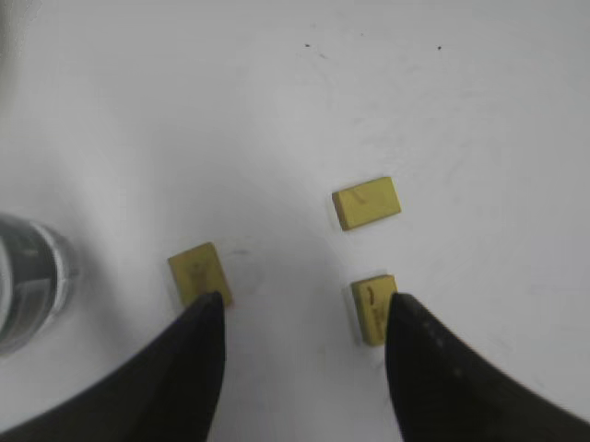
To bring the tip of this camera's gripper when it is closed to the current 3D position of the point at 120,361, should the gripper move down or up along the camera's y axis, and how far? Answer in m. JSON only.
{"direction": "down", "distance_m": 0.037}

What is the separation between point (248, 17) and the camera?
250 mm

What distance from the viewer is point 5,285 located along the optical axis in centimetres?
13.8

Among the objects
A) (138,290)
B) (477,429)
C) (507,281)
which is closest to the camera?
(477,429)

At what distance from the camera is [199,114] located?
9.28 inches

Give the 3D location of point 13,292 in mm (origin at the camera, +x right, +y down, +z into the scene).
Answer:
(-89, 28, 144)

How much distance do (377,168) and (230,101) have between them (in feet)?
0.29

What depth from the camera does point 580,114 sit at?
0.29 meters

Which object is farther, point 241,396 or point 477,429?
point 241,396

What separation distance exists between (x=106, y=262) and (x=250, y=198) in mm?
75

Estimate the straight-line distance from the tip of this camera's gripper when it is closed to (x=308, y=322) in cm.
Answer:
11.7

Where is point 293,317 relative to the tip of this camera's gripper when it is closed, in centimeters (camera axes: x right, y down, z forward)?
(-0.4, 2.2, 11.2)

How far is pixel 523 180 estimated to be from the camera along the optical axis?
277 millimetres

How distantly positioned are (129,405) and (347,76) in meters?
0.22

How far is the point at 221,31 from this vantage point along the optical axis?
0.805 feet

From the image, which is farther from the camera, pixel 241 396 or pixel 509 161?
pixel 509 161

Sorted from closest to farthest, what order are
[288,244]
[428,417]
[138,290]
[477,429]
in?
[477,429], [428,417], [138,290], [288,244]

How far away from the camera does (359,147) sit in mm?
254

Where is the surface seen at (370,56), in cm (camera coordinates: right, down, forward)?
(4.3, -8.6, 26.4)

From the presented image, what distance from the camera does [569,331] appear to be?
0.888 ft

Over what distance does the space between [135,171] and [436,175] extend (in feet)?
0.54

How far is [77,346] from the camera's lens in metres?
0.21

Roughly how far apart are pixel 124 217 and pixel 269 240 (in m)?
0.07

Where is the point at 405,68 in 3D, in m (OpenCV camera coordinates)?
(0.065, -0.080, 0.269)

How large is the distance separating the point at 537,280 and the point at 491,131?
9.3cm

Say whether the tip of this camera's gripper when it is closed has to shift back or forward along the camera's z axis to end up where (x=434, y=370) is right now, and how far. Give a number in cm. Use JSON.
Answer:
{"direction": "back", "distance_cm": 3.5}

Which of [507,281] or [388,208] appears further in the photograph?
[507,281]
